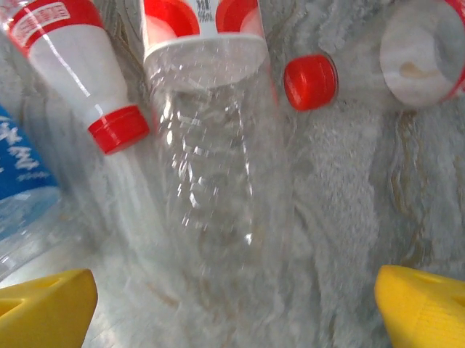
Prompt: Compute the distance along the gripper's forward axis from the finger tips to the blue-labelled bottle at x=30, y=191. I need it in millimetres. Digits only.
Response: 42

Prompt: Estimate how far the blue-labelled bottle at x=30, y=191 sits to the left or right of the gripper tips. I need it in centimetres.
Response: left 9

